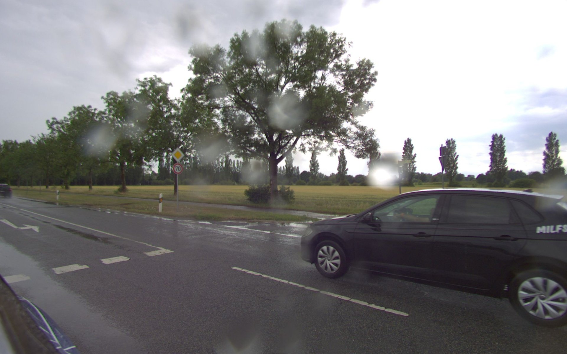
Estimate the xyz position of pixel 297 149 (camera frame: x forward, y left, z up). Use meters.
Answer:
(27.04, -1.72, 2.38)

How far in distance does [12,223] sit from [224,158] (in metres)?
20.7

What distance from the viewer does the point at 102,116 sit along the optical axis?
33.2 meters

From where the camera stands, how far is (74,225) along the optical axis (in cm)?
1081

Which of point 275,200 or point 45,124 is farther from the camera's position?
point 45,124

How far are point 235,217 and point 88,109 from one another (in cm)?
3615

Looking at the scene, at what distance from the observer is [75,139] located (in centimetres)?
3426

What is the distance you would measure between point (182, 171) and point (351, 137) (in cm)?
1127

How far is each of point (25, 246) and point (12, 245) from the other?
376 millimetres

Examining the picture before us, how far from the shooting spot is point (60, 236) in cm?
828

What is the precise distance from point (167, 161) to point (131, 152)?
391 cm

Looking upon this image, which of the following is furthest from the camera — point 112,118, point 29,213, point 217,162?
point 112,118

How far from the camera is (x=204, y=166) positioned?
2551 cm

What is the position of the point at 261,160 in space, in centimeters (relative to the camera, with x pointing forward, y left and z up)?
(2147, 126, 109)

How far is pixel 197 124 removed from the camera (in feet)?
96.1

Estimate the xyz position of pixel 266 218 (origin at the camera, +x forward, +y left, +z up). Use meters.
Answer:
(13.08, 0.56, -1.84)

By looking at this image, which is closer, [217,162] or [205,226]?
[205,226]

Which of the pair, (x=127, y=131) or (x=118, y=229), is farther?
(x=127, y=131)

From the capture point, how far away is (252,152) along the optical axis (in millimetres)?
21339

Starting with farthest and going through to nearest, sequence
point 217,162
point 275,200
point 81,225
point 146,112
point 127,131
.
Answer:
point 146,112, point 127,131, point 217,162, point 275,200, point 81,225

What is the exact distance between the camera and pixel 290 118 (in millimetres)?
17271

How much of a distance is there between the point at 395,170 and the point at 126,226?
41.4 feet

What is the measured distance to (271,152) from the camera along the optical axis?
20.4 metres
